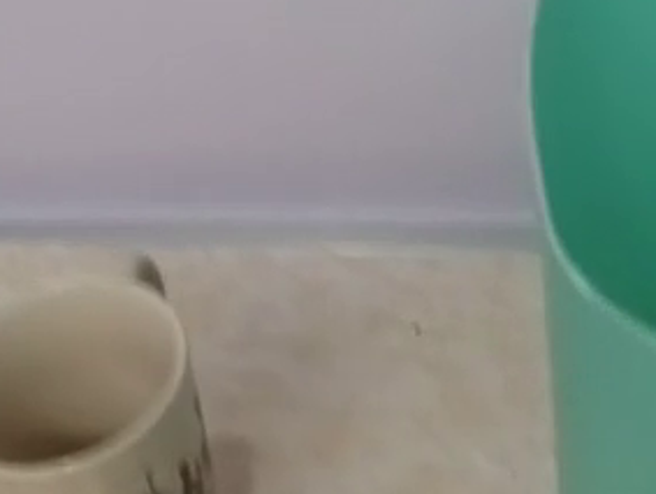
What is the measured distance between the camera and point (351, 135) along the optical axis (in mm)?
636

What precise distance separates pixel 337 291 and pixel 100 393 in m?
0.196

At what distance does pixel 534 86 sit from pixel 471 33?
0.314 m

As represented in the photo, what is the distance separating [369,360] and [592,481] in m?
0.321

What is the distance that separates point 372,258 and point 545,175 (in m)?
0.388

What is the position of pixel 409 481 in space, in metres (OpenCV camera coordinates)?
(0.036, 0.103, 0.514)

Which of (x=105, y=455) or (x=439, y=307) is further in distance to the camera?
(x=439, y=307)

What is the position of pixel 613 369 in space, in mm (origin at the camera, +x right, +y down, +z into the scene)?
(54, 23, 219)

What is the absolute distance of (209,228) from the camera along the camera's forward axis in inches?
26.74

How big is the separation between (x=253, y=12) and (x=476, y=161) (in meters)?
0.141

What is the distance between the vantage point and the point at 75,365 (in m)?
0.439

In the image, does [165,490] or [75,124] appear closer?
[165,490]

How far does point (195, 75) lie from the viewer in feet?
2.063

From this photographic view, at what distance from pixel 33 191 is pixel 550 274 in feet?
1.736

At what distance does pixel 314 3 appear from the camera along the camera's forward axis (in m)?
0.588

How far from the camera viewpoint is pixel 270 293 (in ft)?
2.043

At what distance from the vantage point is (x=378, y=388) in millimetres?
560

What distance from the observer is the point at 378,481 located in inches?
20.30

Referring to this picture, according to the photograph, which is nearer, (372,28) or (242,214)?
(372,28)

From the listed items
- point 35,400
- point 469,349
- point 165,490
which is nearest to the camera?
point 165,490

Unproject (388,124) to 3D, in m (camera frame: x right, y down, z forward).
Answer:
(0.032, -0.065, 0.627)

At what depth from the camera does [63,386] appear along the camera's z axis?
443 millimetres

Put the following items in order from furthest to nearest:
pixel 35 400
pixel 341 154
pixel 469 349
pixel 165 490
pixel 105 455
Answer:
pixel 341 154, pixel 469 349, pixel 35 400, pixel 165 490, pixel 105 455
